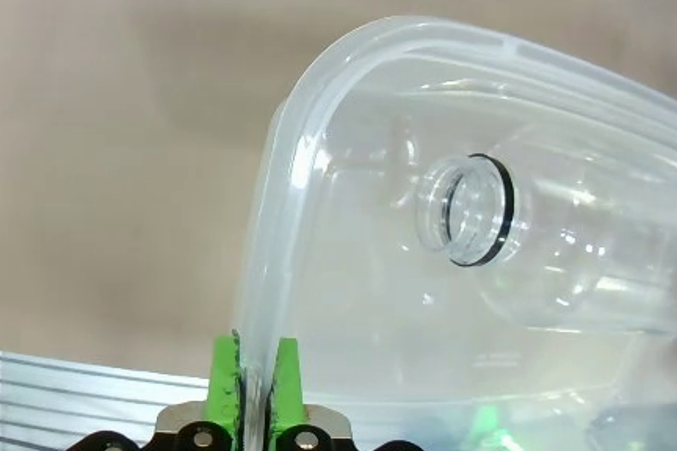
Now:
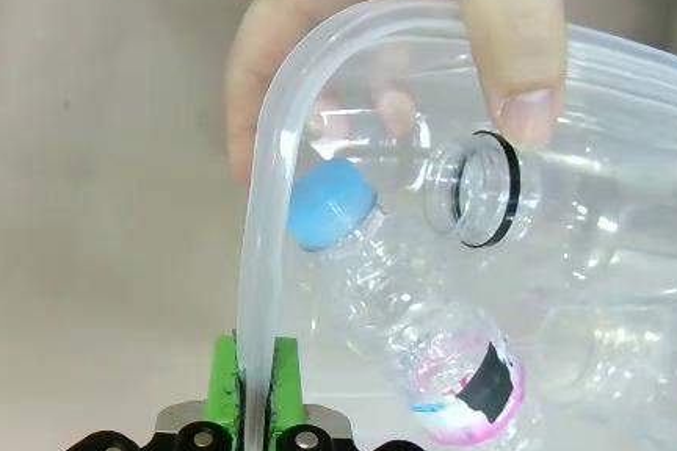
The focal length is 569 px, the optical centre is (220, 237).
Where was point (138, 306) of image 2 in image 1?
[131, 75]
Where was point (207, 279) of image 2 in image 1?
[206, 45]
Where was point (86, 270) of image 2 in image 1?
[77, 35]
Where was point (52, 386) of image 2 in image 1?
[28, 178]
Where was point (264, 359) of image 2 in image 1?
moved
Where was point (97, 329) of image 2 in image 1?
[84, 104]
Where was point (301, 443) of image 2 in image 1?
on the gripper
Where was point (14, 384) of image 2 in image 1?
out of view
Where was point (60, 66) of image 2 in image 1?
out of view
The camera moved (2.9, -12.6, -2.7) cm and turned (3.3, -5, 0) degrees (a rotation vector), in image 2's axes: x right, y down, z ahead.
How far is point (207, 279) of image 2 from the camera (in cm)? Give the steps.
In image 1: (206, 45)
Lens distortion: too large to triangulate
Depth ≈ 36.9 cm
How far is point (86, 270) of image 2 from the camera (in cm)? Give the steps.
In image 1: (77, 35)
Lens distortion: too large to triangulate
Depth ≈ 36.4 cm
